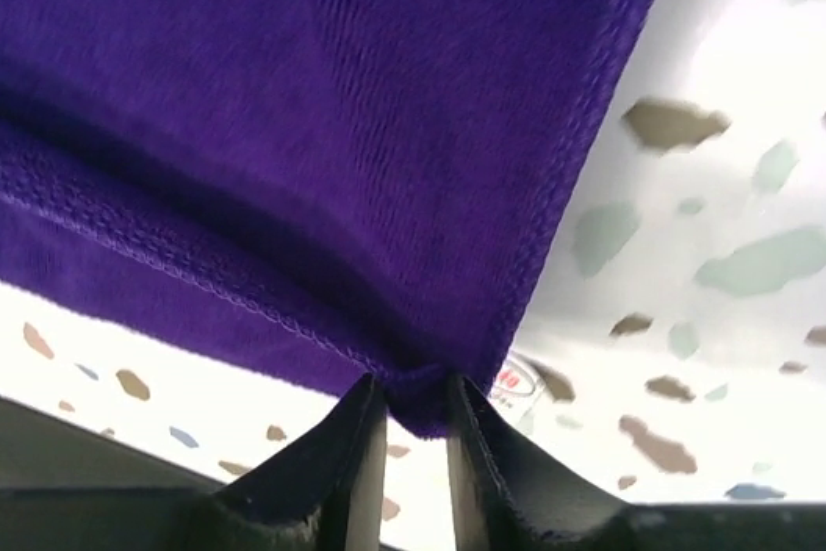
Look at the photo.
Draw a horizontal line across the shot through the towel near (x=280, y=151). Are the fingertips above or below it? Below.
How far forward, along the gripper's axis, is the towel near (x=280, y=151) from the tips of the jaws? 0.038 meters.
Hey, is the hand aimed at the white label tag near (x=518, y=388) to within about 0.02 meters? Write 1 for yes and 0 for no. 0
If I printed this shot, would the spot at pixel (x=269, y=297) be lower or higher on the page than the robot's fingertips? Higher.
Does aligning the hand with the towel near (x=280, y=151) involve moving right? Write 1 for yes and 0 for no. 0
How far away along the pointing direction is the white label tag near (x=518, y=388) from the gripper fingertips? 0.018 meters.
